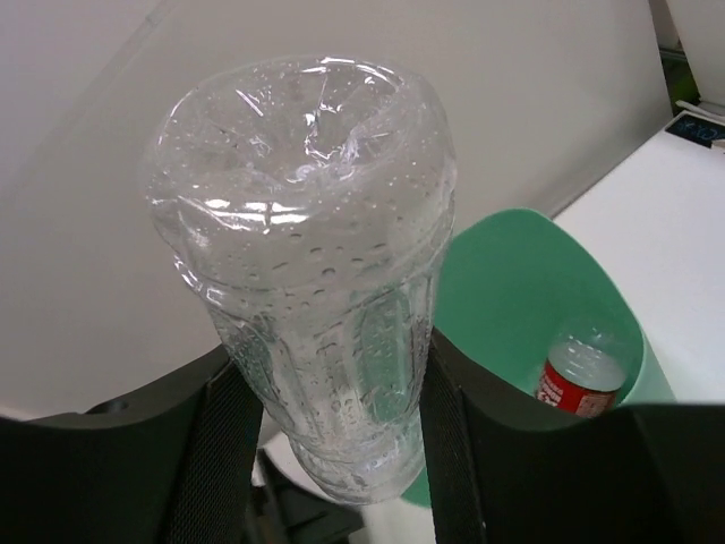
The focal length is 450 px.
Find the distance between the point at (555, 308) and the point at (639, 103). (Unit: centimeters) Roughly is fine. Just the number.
40
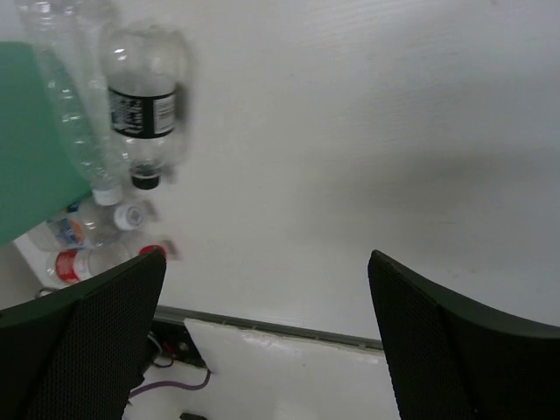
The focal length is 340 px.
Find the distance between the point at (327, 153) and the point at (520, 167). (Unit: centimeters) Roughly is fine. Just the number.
14
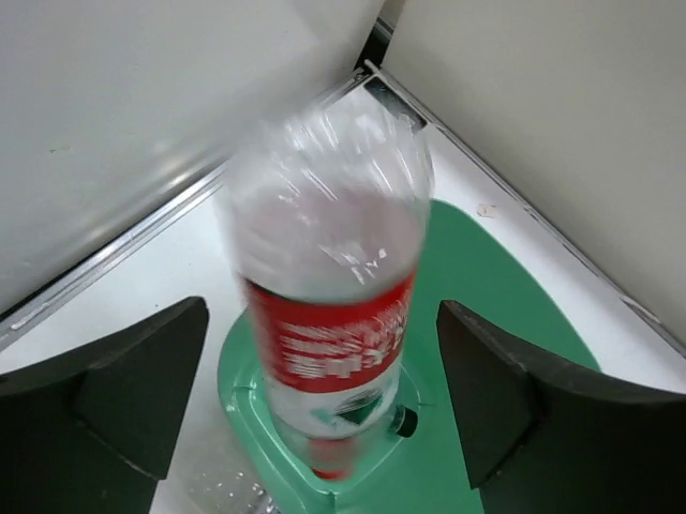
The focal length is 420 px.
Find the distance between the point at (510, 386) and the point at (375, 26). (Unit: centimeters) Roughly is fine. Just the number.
66
